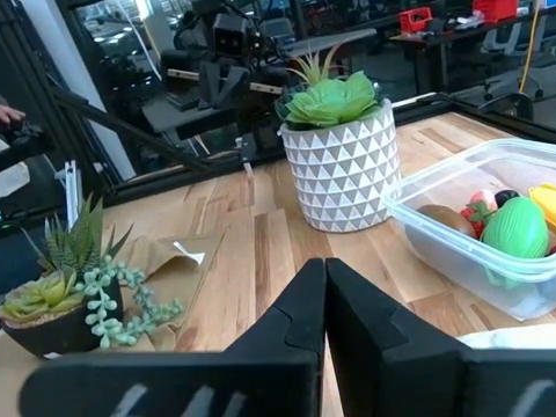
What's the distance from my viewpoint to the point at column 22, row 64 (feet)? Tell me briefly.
Along the camera's viewing axis, the point at column 22, row 64 is 2.1 ft out.
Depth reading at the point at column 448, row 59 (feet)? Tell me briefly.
The distance from the camera to the point at column 448, row 59 is 11.8 ft.
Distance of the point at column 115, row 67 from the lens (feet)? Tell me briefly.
The z-distance from the camera to the point at column 115, row 67 is 11.0 ft.
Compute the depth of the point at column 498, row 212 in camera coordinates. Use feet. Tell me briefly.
The z-distance from the camera to the point at column 498, row 212 is 1.0 ft.
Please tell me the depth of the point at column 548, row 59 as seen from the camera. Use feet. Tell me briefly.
The camera is separated from the point at column 548, row 59 by 10.7 ft.
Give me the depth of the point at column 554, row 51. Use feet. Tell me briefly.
The depth of the point at column 554, row 51 is 10.6 ft.
